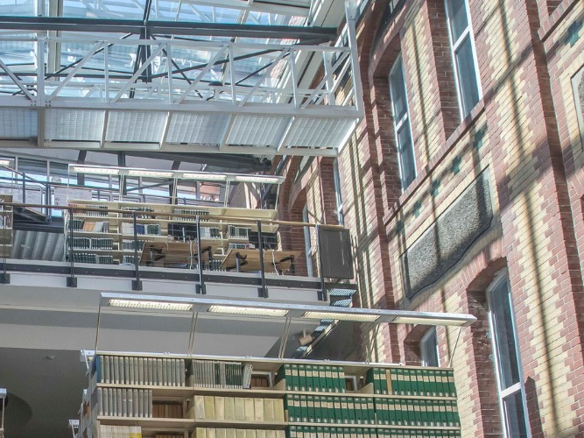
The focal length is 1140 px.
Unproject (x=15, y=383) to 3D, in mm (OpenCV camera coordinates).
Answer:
(-3612, 2170, 14687)

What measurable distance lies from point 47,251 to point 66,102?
6.58 metres

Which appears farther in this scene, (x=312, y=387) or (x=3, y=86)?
(x=3, y=86)

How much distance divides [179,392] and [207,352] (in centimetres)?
479

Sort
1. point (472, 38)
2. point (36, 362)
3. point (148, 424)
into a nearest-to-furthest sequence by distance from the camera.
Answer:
1. point (148, 424)
2. point (472, 38)
3. point (36, 362)

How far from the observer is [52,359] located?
44.5 feet

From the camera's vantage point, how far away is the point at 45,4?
47.9 ft

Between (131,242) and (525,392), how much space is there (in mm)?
6653

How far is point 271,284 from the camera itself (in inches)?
511

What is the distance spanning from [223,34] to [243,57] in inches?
39.2

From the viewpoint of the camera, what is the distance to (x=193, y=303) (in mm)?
9019

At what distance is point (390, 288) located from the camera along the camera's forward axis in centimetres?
1302

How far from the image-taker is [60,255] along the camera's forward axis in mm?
17792

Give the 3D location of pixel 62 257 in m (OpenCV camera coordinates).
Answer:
(-3.57, 0.61, 17.63)

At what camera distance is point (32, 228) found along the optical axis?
48.3ft

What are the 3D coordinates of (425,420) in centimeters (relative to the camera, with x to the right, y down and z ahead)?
(102, 158, 928)

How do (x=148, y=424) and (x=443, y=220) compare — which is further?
(x=443, y=220)

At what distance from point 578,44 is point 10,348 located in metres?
7.19

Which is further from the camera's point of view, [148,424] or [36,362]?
[36,362]

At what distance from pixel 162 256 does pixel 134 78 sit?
2.53 m

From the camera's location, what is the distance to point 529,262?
9.59m

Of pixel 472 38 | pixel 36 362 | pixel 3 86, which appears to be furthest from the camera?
pixel 3 86

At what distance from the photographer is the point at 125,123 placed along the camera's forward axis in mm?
12411
